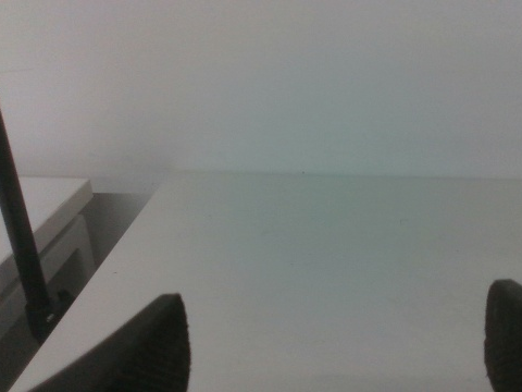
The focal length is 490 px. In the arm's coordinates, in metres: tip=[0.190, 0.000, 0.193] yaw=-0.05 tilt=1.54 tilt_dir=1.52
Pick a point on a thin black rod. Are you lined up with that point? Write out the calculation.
Thin black rod: pixel (10, 207)
Where the gripper would land if lowered vertically: below the image
Offset right in the image ≈ -0.273 m
Offset up in the image ≈ 0.297 m
Image right, in the arm's axes = (cos(yaw), sin(yaw)) = (cos(-0.05), sin(-0.05)) = (0.999, -0.050)
Image up, in the arm's axes = (-sin(yaw), cos(yaw)) = (0.050, 0.999)
Move = offset right × image right + offset up × image up = -0.273 × (0.999, -0.050) + 0.297 × (0.050, 0.999) = (-0.258, 0.310) m
New position = tip + move = (0.190, 0.000) + (-0.258, 0.310) = (-0.068, 0.310) m
Length of the move = √((-0.258)² + 0.310²) = 0.403 m
Lined up (within 0.02 m)? 0.403 ≥ 0.02, so no
